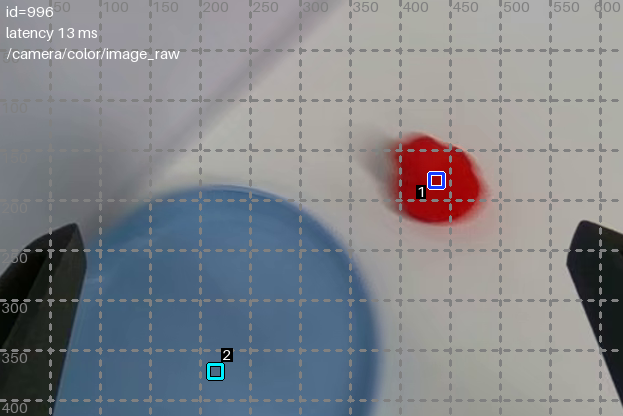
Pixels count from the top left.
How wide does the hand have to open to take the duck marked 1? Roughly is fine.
Approx. 49 mm.
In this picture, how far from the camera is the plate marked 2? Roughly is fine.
Approx. 383 mm.
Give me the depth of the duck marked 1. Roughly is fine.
Approx. 354 mm.
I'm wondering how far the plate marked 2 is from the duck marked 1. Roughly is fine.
Approx. 159 mm.
